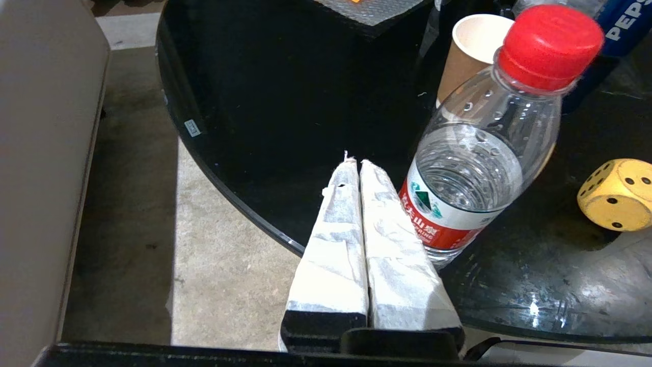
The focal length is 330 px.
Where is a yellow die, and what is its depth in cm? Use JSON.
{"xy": [617, 194], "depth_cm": 28.5}
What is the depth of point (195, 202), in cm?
80.8
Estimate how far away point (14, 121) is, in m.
0.48
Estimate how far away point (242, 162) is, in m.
0.35
